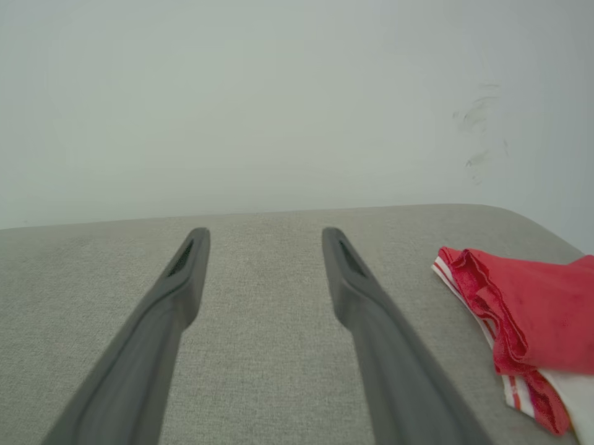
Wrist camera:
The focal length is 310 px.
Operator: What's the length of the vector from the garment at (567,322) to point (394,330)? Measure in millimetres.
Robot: 244 mm
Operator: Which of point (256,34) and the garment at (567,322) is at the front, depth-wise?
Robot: the garment at (567,322)
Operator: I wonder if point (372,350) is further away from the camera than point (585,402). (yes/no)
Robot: no
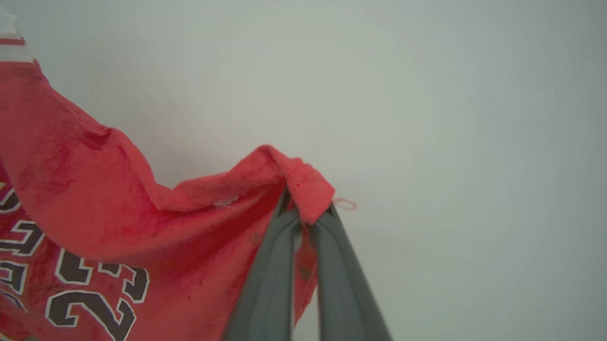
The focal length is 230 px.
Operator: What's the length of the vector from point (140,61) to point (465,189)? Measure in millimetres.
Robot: 437 mm
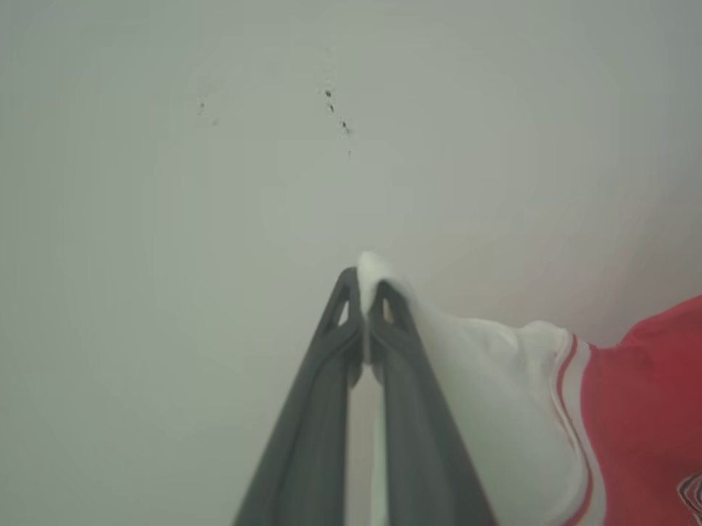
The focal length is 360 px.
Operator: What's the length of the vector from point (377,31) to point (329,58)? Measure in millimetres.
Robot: 57 mm
